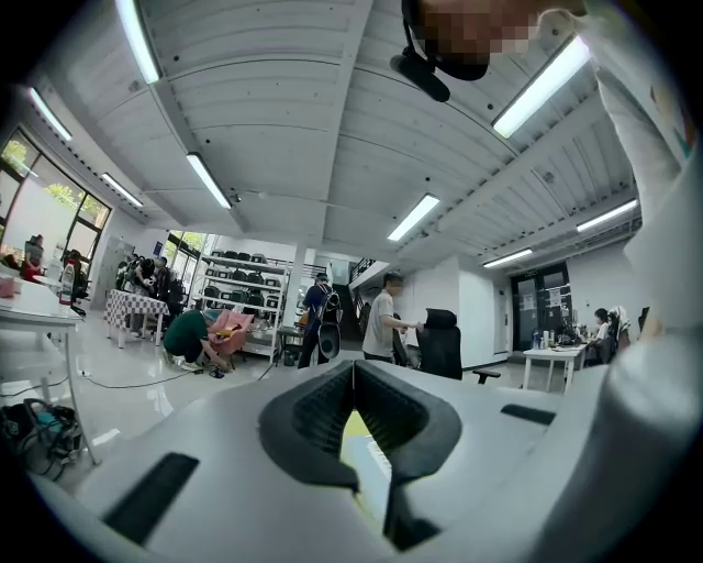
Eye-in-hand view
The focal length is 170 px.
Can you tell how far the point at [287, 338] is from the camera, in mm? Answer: 3193mm
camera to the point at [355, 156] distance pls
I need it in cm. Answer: 173.5cm
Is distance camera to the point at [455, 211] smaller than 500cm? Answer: yes
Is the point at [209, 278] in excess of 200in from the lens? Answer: no
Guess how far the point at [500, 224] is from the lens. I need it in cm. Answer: 239.3cm
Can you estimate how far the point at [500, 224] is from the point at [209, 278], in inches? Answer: 226.5in
